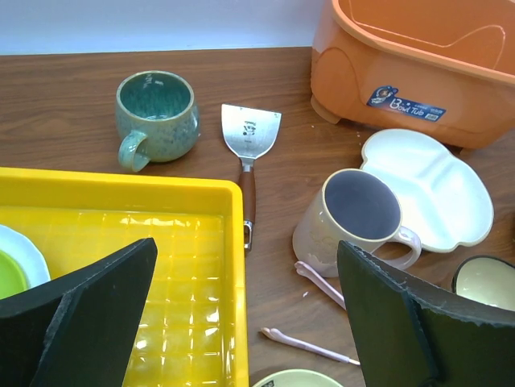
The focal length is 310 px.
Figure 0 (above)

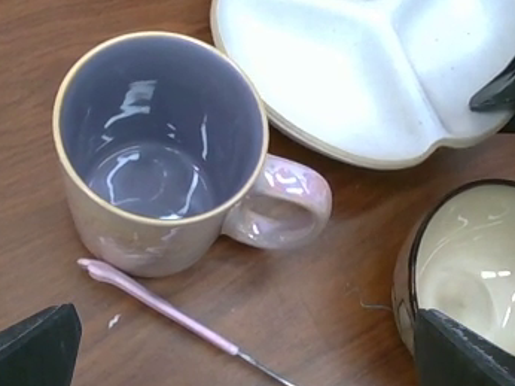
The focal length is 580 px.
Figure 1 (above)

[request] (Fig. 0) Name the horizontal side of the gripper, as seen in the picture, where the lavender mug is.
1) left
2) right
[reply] 2)
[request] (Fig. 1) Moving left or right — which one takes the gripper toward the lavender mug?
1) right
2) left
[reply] 2)
